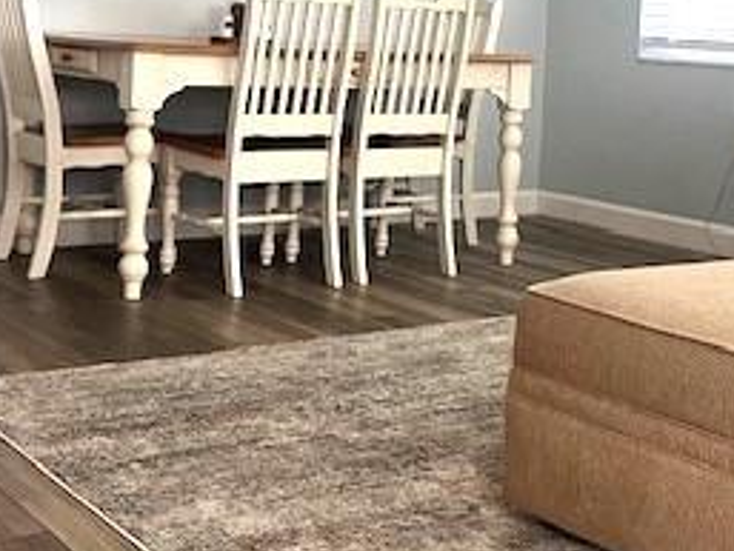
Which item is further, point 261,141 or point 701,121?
point 701,121

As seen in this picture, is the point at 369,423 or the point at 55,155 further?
the point at 55,155

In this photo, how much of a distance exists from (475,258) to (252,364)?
173 cm

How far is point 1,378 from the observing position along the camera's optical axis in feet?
10.4

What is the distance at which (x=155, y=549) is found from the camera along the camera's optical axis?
87.6 inches

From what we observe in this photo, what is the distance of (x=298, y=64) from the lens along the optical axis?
13.5ft

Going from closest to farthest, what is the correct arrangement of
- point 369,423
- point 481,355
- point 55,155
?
1. point 369,423
2. point 481,355
3. point 55,155

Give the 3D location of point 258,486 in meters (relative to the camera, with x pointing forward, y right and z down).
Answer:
(2.52, -0.19, 0.37)

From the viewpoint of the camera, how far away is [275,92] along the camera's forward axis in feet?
13.7

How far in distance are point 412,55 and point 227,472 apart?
209cm

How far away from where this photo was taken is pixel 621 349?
6.85ft

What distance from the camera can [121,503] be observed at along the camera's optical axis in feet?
7.94

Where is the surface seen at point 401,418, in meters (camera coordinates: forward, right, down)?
(2.94, 0.07, 0.30)

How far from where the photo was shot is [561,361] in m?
2.21

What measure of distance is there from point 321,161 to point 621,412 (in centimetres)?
234

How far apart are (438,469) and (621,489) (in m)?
0.58

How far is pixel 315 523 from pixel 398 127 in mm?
2259

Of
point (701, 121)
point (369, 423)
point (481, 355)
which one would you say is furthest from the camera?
point (701, 121)

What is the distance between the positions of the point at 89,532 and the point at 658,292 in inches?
38.7

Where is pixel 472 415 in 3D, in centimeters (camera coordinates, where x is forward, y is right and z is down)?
(296, 23, 29)

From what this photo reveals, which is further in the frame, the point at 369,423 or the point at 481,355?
the point at 481,355

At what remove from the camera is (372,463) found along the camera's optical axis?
8.70 ft

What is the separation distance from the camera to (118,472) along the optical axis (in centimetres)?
258
